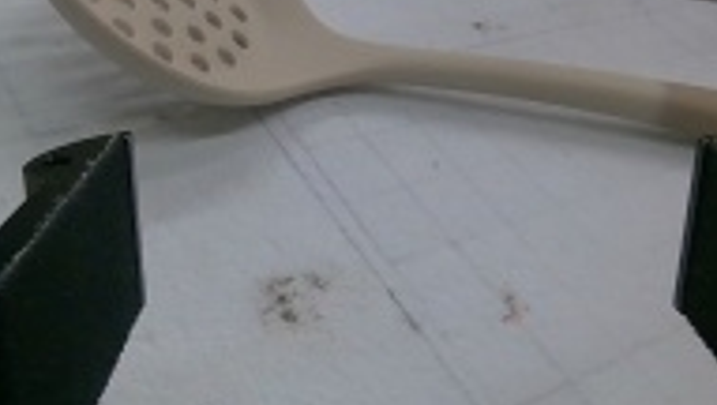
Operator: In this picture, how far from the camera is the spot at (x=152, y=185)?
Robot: 21.7 centimetres
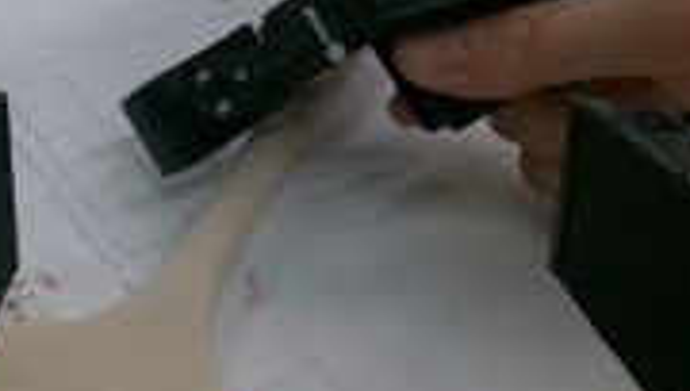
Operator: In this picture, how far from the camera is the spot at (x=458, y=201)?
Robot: 25.2 centimetres
